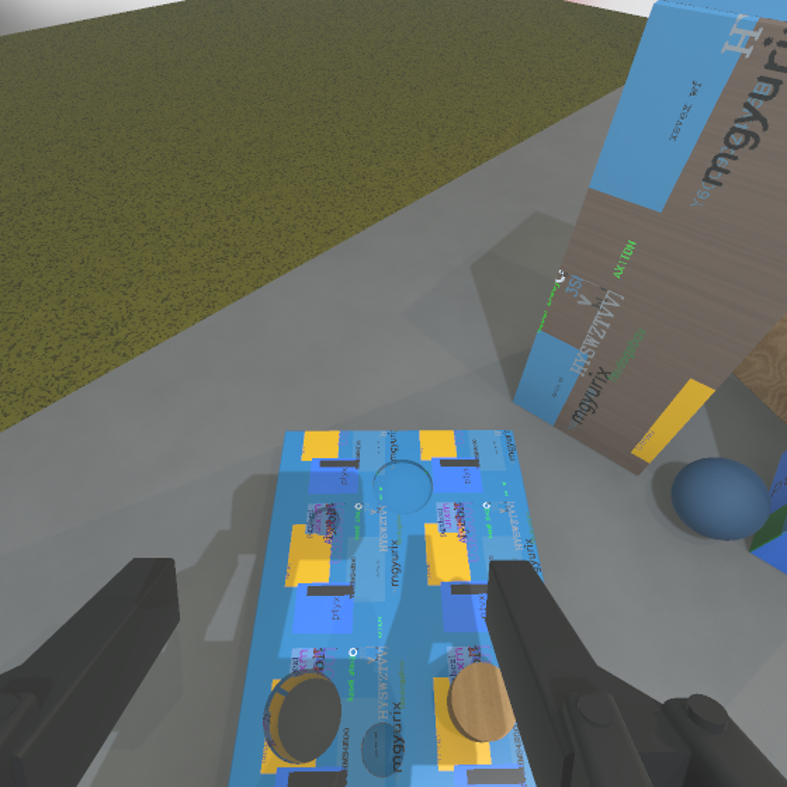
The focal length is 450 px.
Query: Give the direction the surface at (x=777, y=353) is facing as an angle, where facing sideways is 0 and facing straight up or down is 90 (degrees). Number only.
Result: 0
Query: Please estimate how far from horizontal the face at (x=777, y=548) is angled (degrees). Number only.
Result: 90
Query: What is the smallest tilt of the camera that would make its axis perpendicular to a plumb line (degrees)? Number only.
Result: 52
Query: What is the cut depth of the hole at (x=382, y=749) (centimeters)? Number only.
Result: 1
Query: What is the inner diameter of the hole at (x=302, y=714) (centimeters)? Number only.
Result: 3
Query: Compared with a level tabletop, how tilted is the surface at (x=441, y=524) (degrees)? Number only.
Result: 0
